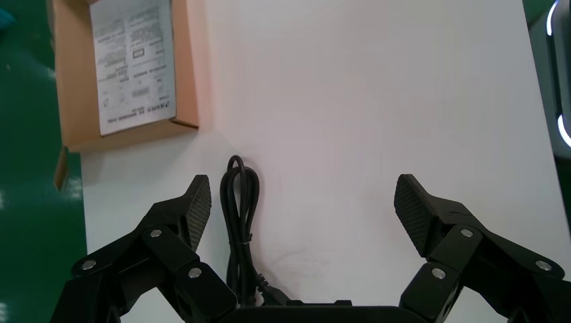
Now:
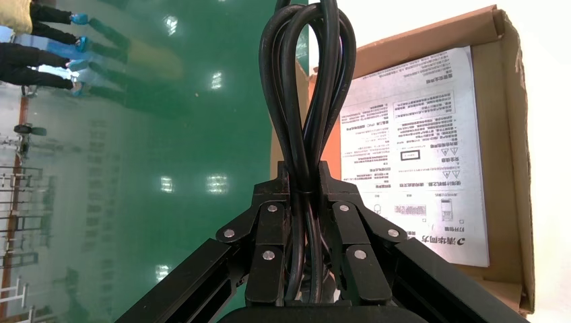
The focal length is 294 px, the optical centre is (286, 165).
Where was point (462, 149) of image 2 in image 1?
[165, 43]
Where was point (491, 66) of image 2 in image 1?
out of view
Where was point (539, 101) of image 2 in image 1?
[206, 10]
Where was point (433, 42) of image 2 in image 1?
out of view
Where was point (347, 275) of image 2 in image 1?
on the gripper
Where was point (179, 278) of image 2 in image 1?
on the gripper
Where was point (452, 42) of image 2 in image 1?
out of view
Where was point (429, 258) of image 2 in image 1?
on the gripper
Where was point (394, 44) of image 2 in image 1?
out of view
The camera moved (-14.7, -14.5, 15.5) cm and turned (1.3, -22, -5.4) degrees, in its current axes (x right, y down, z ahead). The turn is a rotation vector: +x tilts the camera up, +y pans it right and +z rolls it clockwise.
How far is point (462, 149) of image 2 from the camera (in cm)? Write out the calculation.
In image 1: (165, 43)
Lens distortion: small
Corrected for the turn = (165, 43) rotated by (-1.3, 22, 5.4) degrees = (295, 54)
Parallax in x = 295 − 462 = -167 px
Pixels from centre = 295 − 286 = 9 px
Depth = (focal length × move right − pixels from centre × move ahead) / parallax = (294 × (-14.7) − 9 × 15.5) / (-167) = (-4321.8 − 139.5) / (-167) = -4461.3 / (-167) = 26.7 cm
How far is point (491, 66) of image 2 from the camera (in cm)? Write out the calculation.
In image 1: out of view, so can't triangulate
Depth ≈ 25.9 cm
